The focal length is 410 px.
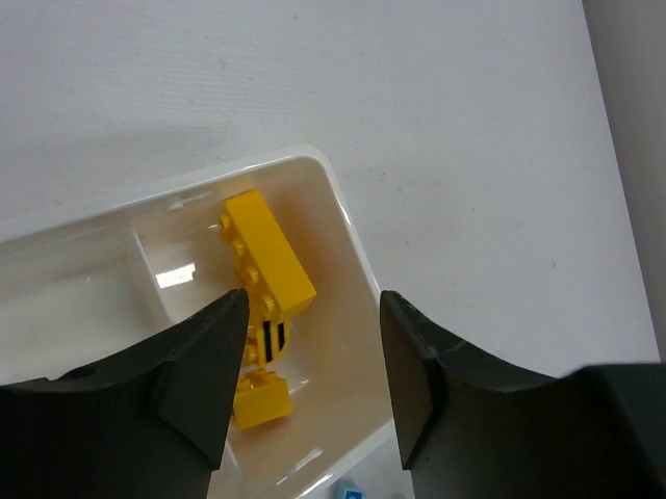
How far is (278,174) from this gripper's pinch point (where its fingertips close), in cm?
7.3

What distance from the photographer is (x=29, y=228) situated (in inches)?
5.32

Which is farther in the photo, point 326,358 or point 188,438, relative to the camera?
point 326,358

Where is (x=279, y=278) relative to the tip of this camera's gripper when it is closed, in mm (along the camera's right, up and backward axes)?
(-21, 5, -48)

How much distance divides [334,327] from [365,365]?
0.090 ft

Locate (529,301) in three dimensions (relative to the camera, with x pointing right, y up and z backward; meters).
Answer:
(0.188, -0.045, -0.392)

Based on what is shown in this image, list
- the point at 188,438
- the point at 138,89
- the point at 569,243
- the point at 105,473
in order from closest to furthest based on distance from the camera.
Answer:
the point at 105,473 < the point at 188,438 < the point at 138,89 < the point at 569,243

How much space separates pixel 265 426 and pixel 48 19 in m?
0.261

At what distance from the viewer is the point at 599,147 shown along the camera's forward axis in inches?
19.62

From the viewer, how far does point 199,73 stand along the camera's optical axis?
26.6 centimetres

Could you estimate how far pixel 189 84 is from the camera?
0.262m

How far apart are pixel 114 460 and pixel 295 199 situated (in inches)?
6.42

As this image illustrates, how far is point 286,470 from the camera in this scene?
183mm

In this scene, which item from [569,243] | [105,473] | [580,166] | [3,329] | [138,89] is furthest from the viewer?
[580,166]

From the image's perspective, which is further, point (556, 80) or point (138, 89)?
point (556, 80)

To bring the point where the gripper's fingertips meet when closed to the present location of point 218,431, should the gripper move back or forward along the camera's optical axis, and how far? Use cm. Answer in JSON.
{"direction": "back", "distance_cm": 3.9}

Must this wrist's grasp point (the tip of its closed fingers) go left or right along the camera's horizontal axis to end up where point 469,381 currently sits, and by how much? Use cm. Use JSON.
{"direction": "right", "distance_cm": 2.8}

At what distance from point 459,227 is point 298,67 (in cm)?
18.9

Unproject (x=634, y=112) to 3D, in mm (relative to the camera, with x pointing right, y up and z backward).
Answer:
(392, 187, -528)

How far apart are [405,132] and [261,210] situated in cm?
18.9

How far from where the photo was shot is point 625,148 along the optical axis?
1.741 feet

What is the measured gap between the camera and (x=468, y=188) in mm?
374

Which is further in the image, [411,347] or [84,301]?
[84,301]

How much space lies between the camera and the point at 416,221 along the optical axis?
338 millimetres

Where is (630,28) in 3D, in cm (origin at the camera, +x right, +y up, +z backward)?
(38.3, 29.5, -52.4)

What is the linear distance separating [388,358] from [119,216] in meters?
0.115

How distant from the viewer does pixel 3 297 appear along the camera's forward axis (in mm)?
195
